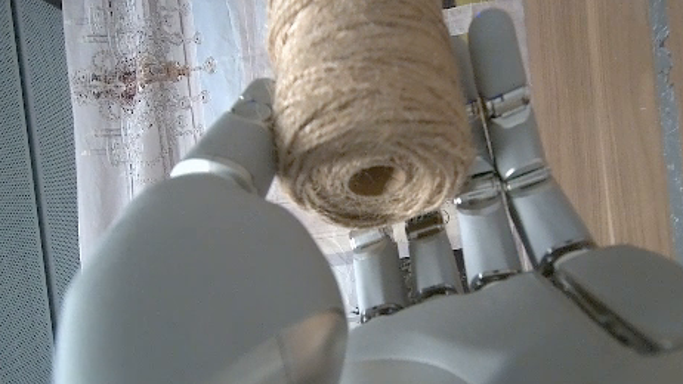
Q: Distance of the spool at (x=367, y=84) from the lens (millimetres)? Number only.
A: 83
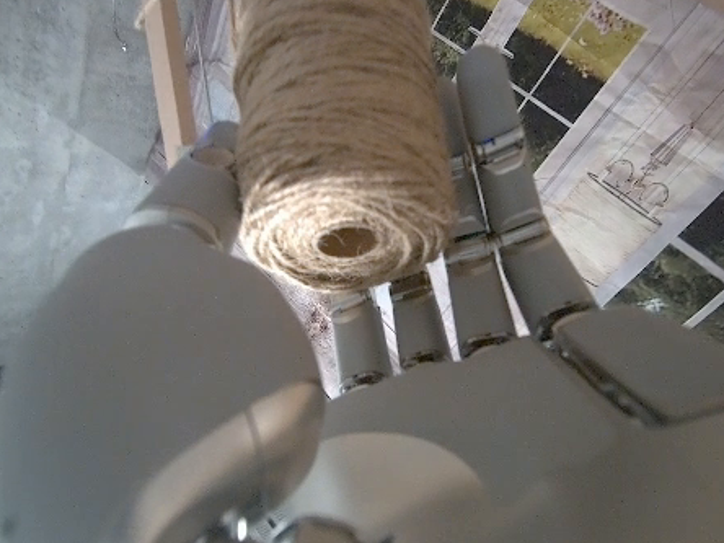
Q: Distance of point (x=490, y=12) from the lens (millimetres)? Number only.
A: 563
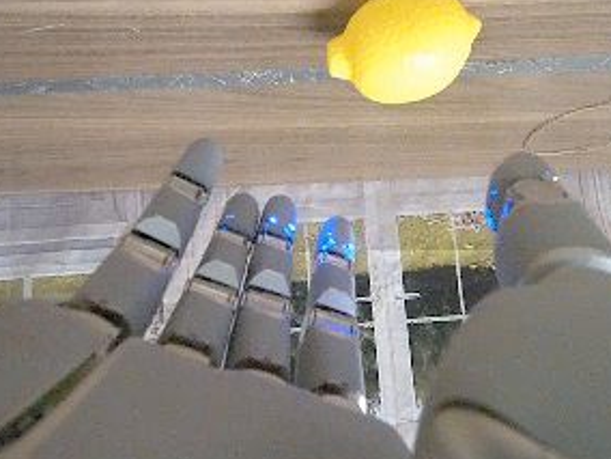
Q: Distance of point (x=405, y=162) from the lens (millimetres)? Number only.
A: 567
